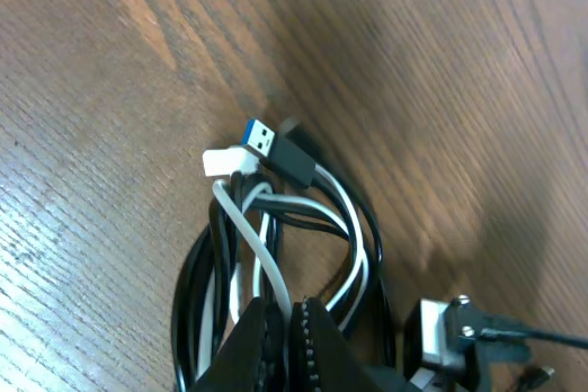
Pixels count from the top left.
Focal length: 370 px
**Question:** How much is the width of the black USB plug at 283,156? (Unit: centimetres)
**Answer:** 1.8

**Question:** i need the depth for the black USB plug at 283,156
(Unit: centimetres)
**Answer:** 18.6

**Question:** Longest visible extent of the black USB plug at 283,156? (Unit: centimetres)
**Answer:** 4.3

